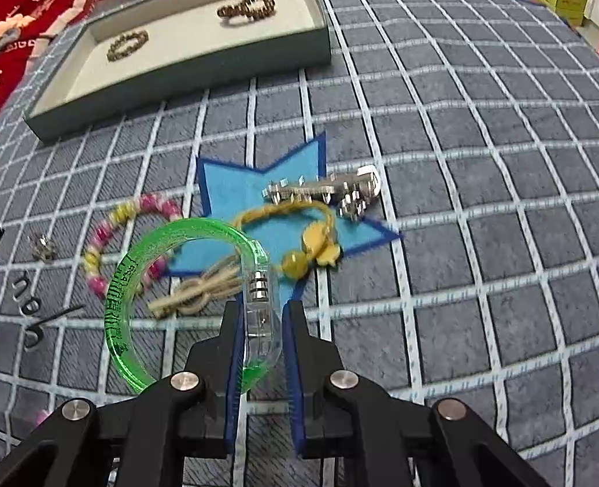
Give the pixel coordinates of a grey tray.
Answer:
[184, 82]

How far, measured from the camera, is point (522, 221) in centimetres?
17.2

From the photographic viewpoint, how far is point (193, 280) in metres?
0.183

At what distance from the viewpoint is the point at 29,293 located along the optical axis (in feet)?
0.638

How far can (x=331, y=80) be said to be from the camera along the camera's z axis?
9.78 inches

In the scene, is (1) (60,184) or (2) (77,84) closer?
(1) (60,184)

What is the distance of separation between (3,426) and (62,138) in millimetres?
262

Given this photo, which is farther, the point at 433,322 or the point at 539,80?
the point at 539,80

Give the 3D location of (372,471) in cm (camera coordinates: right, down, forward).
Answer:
(1.4, 3.9, 5.1)

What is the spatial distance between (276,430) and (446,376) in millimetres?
79

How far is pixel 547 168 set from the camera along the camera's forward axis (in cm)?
18.5

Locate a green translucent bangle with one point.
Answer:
(116, 308)

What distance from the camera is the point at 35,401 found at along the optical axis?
15.6 centimetres

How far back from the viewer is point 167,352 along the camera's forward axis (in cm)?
16.7

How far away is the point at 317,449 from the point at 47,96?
0.396 meters

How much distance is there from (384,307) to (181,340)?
101mm

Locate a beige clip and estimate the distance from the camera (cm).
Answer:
(195, 294), 17.8 cm

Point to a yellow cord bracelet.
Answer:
(310,245)

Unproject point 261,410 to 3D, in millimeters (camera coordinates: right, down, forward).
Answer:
(-16, 76, 148)

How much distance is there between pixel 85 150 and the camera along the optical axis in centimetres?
25.7
